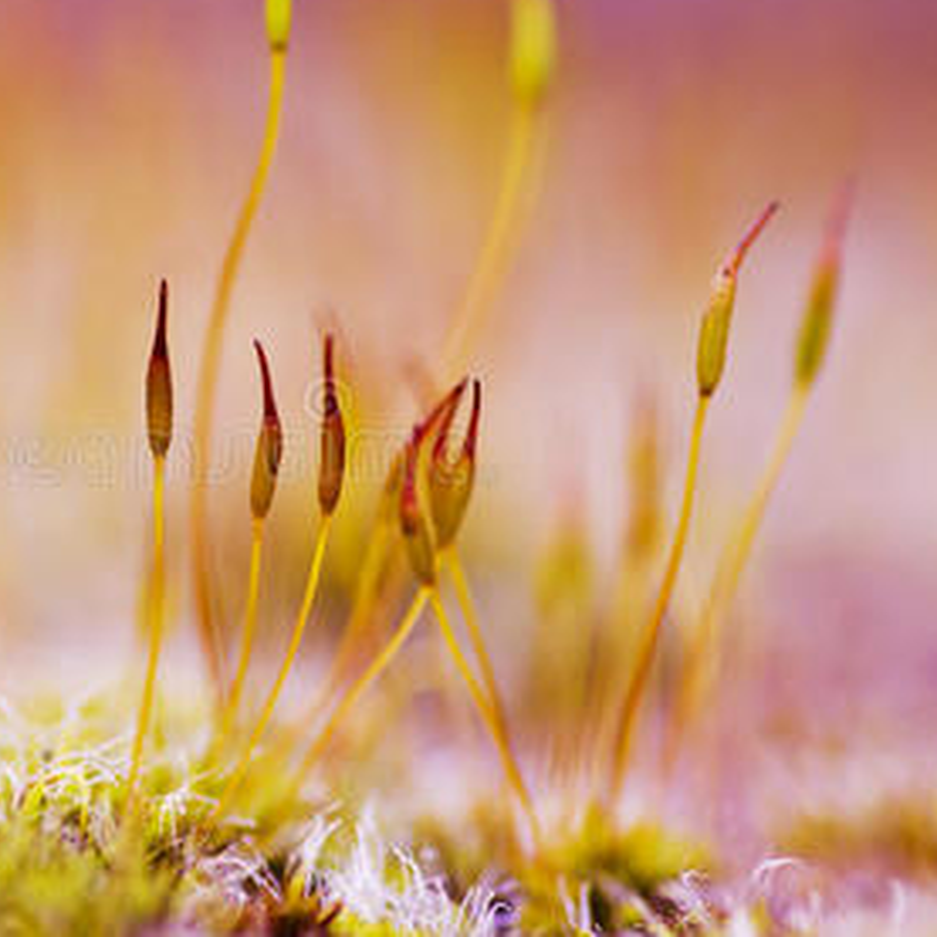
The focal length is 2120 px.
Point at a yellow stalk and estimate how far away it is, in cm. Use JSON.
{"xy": [211, 367], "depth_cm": 4.3}
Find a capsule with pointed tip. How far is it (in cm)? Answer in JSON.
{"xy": [823, 295], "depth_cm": 4.1}
